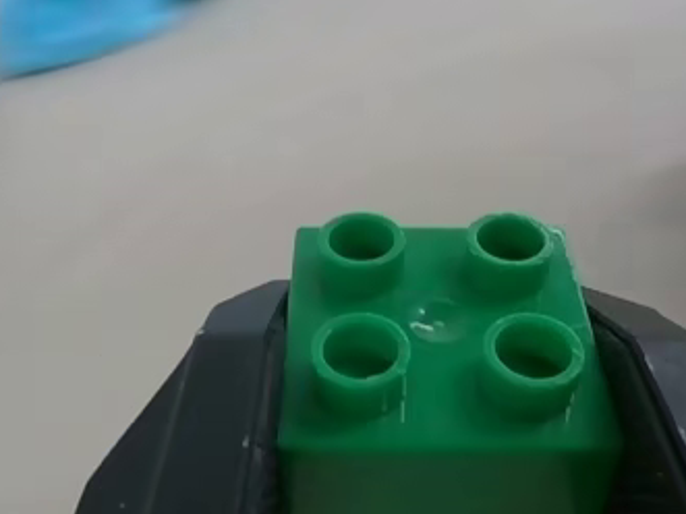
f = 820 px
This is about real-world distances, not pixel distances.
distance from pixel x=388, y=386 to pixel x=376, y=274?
15 millimeters
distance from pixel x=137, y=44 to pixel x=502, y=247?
525 millimeters
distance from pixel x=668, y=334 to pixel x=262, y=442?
39 millimeters
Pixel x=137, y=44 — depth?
569 millimeters
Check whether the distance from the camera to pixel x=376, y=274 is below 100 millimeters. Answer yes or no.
Yes
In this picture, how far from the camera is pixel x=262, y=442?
66 millimeters
